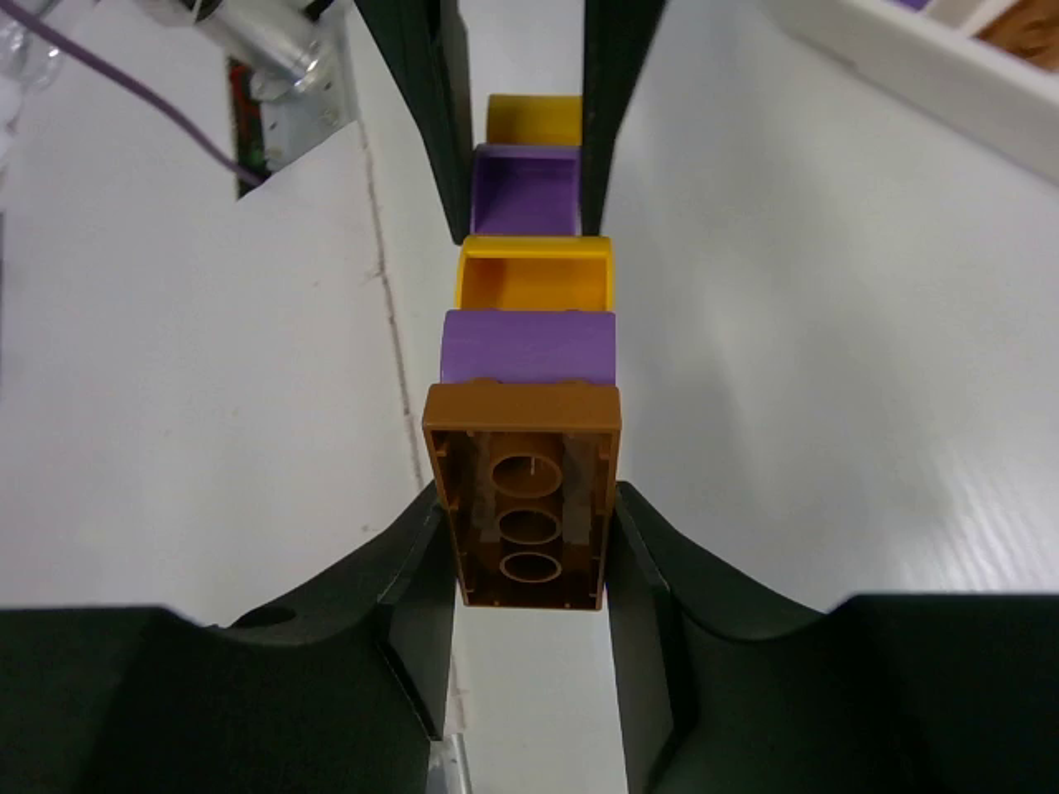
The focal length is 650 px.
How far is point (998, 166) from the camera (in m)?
0.27
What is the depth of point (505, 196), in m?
0.19
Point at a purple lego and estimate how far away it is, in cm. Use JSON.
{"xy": [502, 346], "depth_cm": 11.8}
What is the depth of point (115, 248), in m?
0.60
